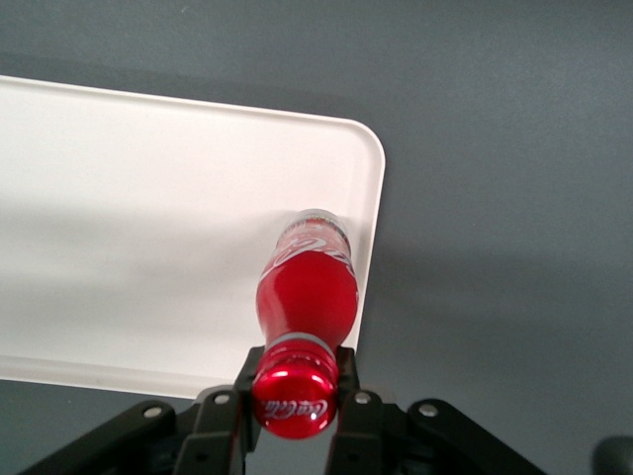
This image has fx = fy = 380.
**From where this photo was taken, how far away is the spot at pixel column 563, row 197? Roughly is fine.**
13 in

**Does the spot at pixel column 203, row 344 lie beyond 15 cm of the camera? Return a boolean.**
true

